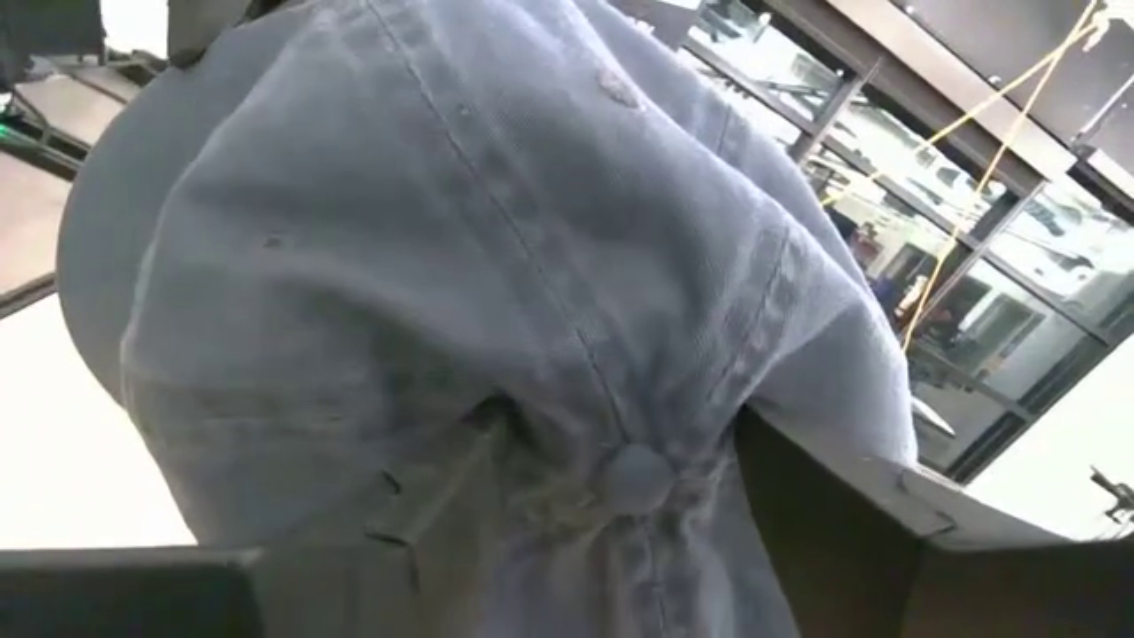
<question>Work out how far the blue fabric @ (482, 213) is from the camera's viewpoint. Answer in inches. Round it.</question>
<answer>Close to 4 in.</answer>
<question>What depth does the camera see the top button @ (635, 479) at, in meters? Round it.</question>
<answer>That's 0.09 m.</answer>
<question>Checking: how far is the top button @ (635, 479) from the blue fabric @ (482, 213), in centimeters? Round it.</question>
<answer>Somewhere around 5 cm.</answer>
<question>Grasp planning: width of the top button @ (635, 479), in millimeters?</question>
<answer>roughly 12 mm</answer>
